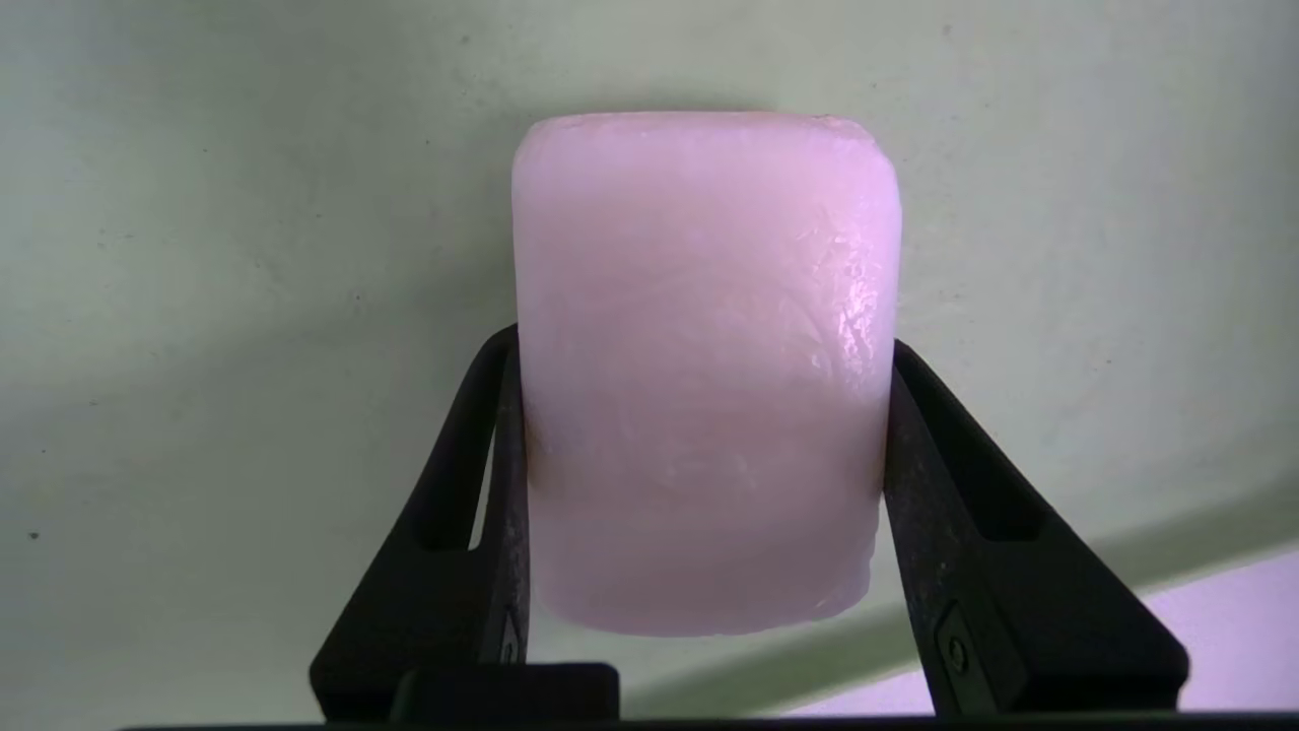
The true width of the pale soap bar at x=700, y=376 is 2.5 inches.
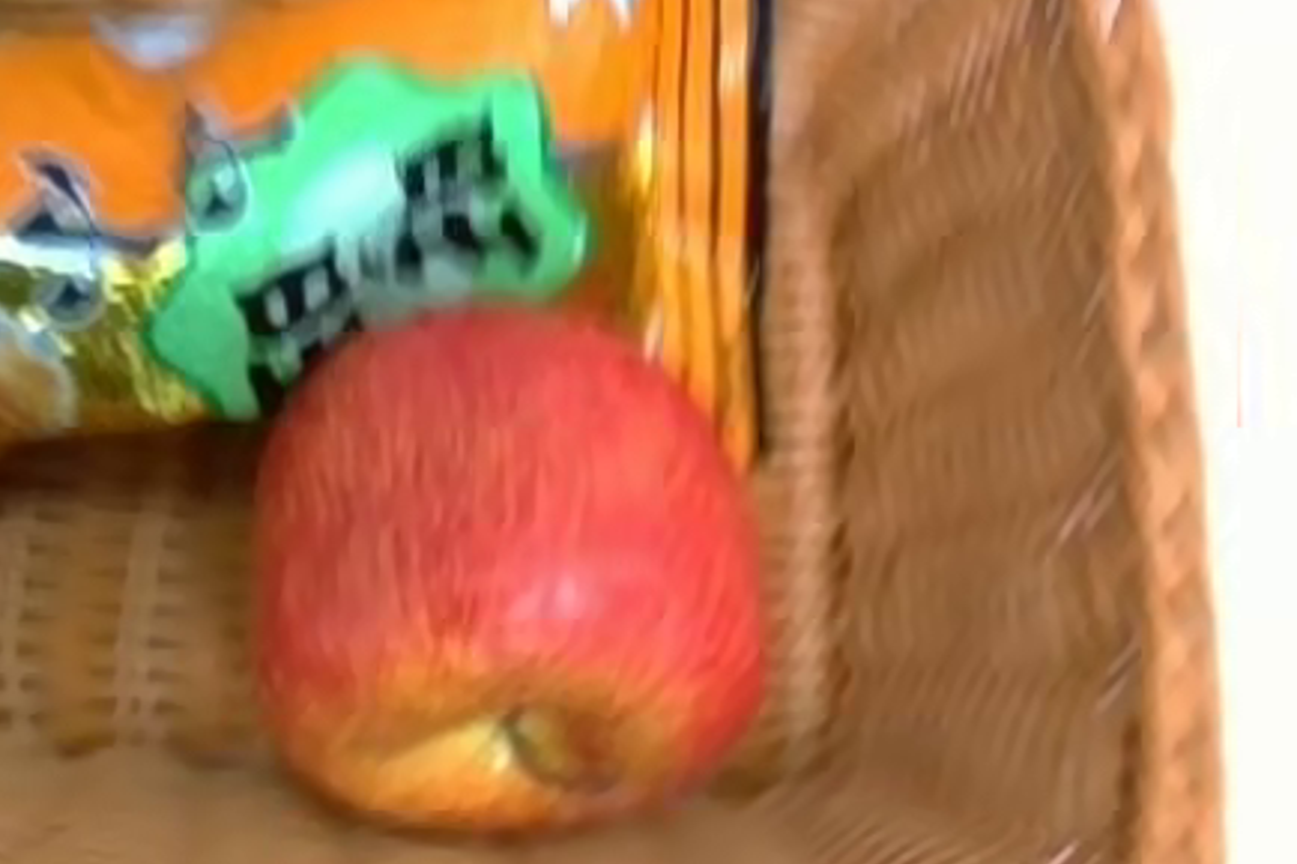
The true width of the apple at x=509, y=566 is 3.0 inches.
